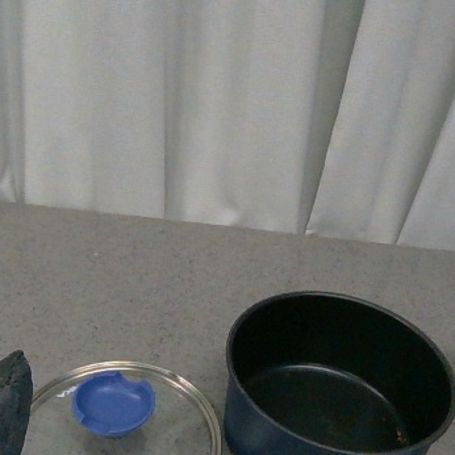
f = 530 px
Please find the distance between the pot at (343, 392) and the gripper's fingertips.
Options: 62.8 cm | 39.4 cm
39.4 cm

